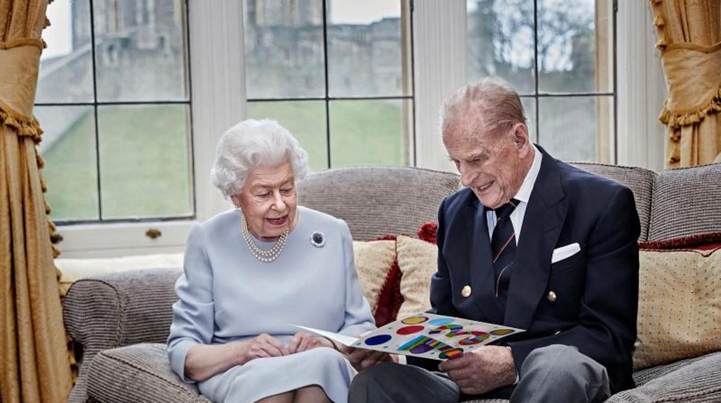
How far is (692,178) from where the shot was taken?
2.75 meters

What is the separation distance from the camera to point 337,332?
2.49 metres

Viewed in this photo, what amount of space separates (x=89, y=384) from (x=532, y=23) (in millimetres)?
2309

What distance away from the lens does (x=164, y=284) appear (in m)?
2.87

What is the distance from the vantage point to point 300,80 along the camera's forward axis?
379 centimetres

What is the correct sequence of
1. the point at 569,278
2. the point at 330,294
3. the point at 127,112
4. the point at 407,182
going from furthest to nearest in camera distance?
1. the point at 127,112
2. the point at 407,182
3. the point at 330,294
4. the point at 569,278

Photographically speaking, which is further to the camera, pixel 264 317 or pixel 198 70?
pixel 198 70

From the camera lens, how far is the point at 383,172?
10.4 feet

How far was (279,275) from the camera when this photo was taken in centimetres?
253

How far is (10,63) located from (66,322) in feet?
3.04

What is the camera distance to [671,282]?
2.48 metres

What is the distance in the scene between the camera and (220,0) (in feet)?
12.0

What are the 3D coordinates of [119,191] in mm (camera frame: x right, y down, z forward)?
(-934, -37, 3703)

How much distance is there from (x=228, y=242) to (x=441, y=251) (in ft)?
1.90

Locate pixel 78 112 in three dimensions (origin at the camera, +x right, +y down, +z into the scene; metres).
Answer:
(-1.08, -0.34, 3.66)

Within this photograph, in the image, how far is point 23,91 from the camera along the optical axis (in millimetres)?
3240

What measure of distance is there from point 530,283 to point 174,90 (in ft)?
6.60

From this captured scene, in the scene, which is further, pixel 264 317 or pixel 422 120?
pixel 422 120

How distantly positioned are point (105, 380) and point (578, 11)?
8.07 ft

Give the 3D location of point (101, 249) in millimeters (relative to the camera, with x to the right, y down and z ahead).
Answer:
(-983, 183, 3621)

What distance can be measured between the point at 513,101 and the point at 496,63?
66.9 inches

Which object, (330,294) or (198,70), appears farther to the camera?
(198,70)

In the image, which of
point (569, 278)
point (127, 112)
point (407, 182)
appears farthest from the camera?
point (127, 112)
